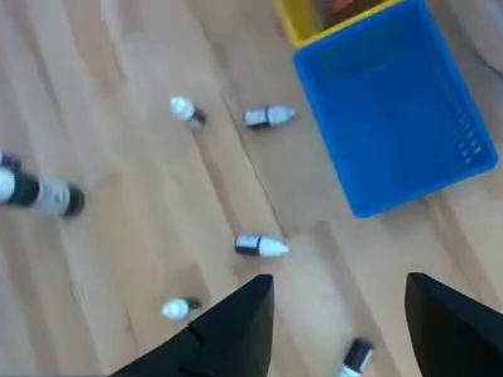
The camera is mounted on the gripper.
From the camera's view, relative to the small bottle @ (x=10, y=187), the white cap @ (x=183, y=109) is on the right.
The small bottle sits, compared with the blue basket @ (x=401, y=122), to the left in the photo.
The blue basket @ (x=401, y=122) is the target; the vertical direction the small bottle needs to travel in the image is up.
